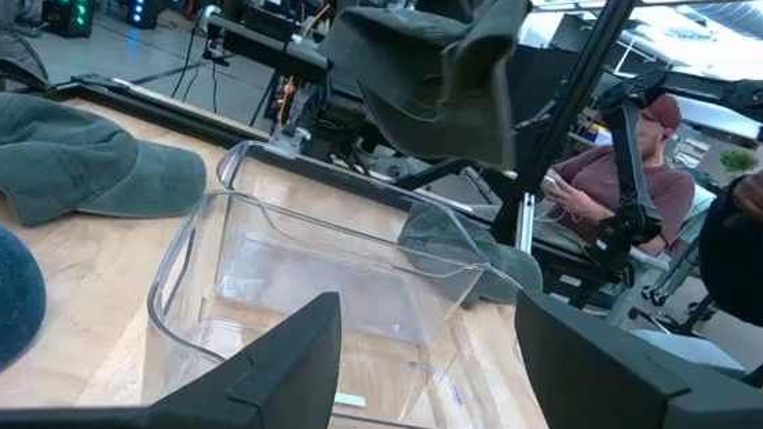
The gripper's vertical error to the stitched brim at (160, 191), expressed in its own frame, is 6.5 cm down.
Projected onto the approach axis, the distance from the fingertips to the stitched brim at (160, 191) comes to 34.6 cm.
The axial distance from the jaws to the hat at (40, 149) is 27.1 cm.
